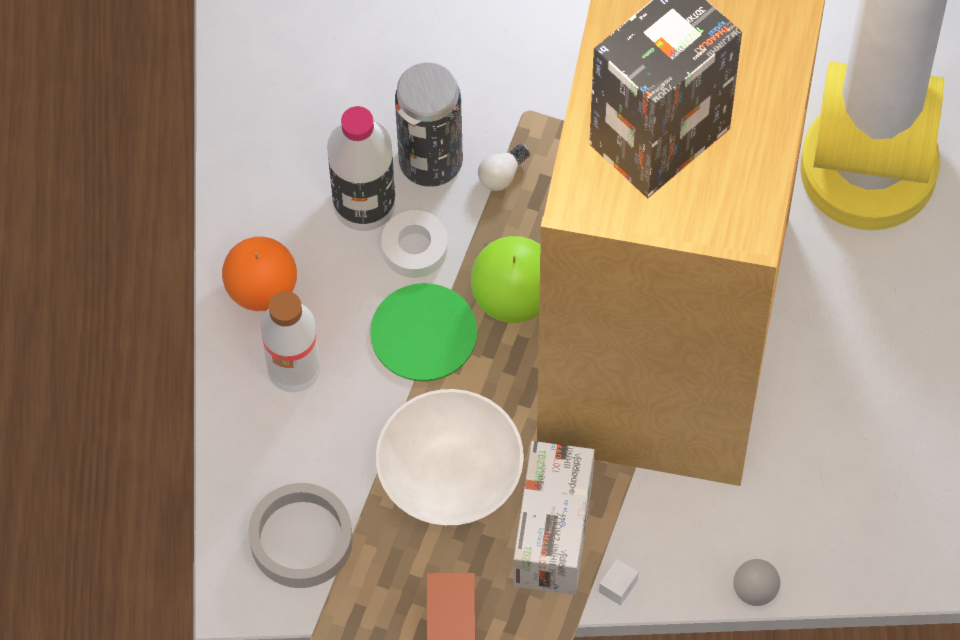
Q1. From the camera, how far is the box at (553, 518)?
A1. 9.8 feet

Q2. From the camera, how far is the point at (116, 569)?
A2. 12.8 feet

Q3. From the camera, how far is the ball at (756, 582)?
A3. 9.8 feet

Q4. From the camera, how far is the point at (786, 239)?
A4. 10.4 feet

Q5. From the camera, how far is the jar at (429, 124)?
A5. 10.1 feet

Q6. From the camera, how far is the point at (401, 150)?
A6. 10.4 feet

